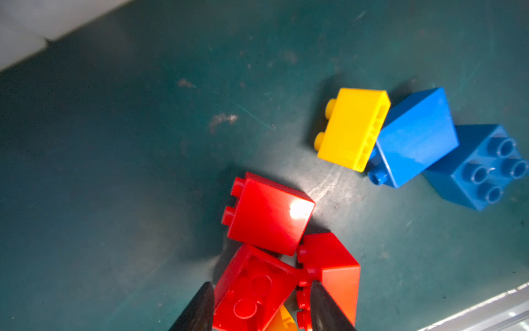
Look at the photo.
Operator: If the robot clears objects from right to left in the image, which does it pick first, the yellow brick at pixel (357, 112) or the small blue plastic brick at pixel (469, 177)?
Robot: The small blue plastic brick.
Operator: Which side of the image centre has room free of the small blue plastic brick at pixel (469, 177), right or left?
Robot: Left.
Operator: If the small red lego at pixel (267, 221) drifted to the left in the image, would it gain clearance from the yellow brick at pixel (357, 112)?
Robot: Yes.
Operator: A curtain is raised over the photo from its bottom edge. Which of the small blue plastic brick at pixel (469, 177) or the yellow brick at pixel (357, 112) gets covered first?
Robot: The small blue plastic brick.
